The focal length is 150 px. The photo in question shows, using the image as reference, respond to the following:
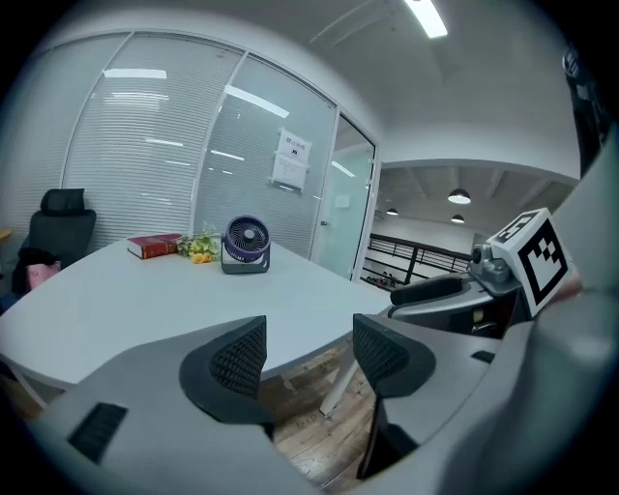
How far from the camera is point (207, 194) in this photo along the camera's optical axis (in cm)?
85.5

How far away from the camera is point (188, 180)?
2.445ft

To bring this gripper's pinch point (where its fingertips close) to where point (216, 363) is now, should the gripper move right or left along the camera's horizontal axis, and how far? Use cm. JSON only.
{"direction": "left", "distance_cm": 4.7}

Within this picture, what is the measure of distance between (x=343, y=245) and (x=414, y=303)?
1963mm

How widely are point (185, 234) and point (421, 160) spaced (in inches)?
110.95

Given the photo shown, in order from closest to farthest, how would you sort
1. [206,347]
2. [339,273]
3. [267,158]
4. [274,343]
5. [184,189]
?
[206,347] → [274,343] → [184,189] → [267,158] → [339,273]

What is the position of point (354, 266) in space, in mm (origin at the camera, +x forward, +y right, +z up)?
(2211, 680, -295)

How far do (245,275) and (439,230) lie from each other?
14.363 feet

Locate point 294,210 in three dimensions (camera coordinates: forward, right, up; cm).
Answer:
(132.0, -15.0, 34.4)

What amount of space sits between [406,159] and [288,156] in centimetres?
182.0

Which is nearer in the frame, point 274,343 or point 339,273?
point 274,343

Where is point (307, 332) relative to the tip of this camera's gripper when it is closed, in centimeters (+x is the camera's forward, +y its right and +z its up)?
(14.6, -1.5, -10.9)

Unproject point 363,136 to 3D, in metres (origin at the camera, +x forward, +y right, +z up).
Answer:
(1.785, 0.771, 1.634)

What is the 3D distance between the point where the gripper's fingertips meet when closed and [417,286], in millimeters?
150

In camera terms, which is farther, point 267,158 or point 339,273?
point 339,273

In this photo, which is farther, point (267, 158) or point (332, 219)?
point (332, 219)

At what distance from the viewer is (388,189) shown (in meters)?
3.69

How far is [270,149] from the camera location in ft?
3.41

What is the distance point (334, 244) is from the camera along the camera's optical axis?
1.93 meters

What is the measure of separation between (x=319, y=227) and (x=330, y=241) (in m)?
0.41

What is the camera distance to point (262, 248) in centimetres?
46.3

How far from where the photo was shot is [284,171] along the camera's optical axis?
1.16m

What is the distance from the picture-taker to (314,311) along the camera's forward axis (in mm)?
328

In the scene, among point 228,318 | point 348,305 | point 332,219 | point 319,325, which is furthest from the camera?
point 332,219

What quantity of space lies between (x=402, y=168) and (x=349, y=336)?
273.7cm

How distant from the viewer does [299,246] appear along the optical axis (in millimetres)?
1448

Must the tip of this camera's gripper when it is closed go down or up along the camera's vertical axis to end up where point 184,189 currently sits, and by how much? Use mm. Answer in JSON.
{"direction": "up", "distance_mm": 438}
